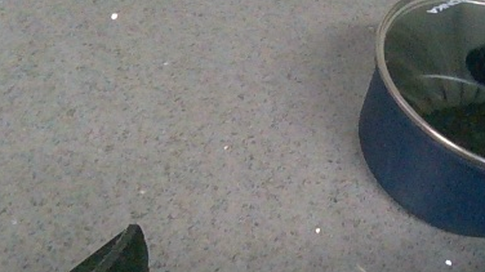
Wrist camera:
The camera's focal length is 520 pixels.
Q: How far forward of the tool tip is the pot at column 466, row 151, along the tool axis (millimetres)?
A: About 162 millimetres.
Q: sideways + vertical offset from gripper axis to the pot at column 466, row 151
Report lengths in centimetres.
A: Right: 8.2 centimetres, then down: 7.7 centimetres.
